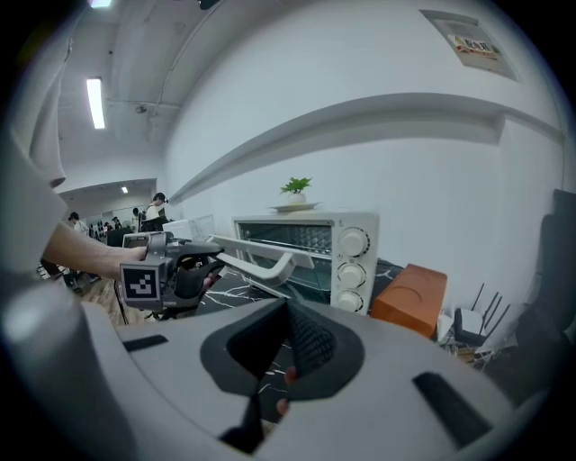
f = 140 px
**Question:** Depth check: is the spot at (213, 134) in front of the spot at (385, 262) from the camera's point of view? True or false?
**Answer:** False.

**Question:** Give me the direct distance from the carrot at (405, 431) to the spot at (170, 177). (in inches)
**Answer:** Not found.

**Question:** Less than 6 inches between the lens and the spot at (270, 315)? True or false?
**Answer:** True.

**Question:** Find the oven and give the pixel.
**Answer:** (346, 242)

